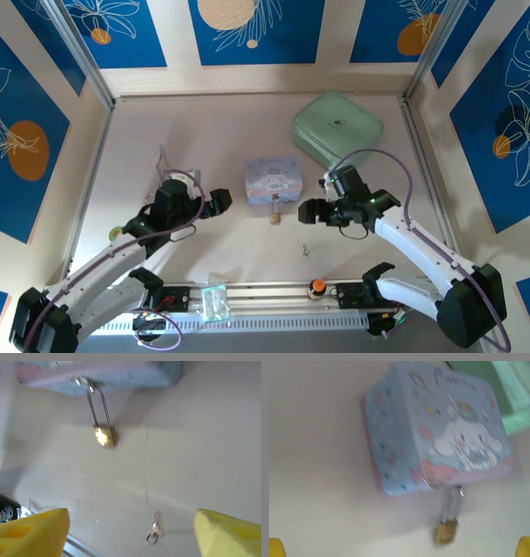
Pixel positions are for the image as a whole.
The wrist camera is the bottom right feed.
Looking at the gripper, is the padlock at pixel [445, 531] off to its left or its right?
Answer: Right.
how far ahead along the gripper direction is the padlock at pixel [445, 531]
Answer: Approximately 14.1 centimetres.
